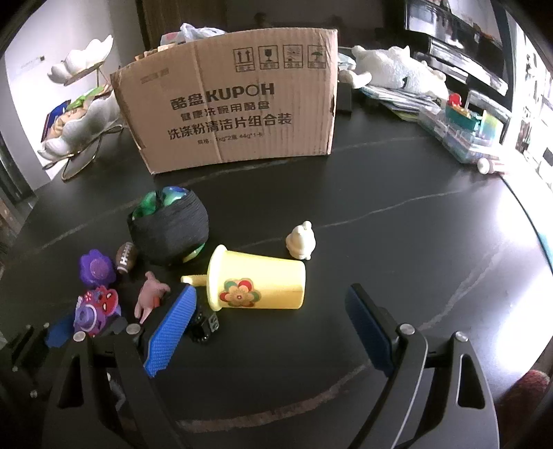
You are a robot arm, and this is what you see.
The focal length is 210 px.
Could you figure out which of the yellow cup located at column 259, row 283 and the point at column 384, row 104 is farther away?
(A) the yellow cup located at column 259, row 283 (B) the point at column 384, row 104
B
